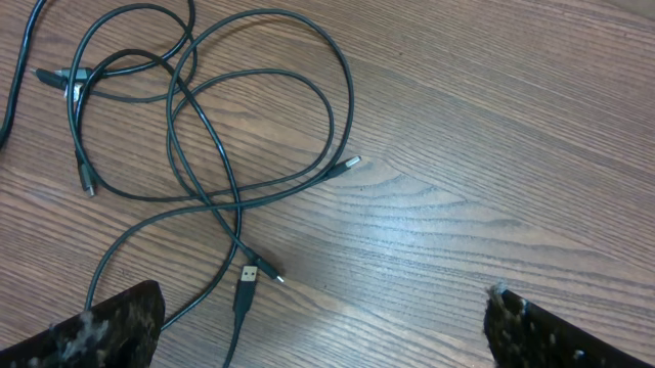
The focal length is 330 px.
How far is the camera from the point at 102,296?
269 millimetres

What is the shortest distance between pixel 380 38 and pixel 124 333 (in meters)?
0.318

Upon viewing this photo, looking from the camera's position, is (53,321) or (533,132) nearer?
(53,321)

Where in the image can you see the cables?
(221, 152)

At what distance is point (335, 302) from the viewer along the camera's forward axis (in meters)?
0.283

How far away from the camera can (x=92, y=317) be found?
0.070m

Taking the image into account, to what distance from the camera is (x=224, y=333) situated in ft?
0.892

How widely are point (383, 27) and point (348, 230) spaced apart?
0.659 feet

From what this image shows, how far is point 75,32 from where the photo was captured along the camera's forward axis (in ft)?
0.985

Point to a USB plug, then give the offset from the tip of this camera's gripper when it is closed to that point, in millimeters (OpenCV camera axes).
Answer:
[248,276], offset (-64, 40, 173)

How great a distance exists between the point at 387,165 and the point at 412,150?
2.8cm

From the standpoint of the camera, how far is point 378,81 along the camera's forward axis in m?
0.316

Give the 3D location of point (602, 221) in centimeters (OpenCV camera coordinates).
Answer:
(26.0, 3.5, 31.2)

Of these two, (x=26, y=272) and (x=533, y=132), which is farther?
(x=533, y=132)

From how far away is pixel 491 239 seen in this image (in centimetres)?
30.2

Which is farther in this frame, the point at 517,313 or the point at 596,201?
the point at 596,201

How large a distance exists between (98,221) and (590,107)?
47.0cm

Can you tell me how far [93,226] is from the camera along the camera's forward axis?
277 mm

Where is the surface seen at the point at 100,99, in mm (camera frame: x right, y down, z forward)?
(-203, -76, 293)
